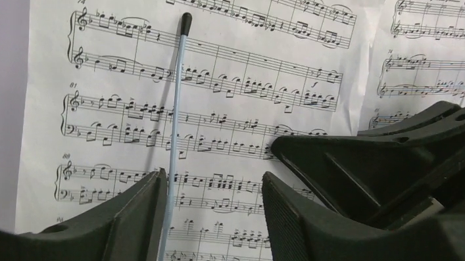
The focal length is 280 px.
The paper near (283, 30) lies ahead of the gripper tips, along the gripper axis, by 9 cm.
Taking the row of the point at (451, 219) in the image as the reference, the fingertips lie above it.
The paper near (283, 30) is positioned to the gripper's right.
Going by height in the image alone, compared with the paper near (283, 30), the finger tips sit lower.
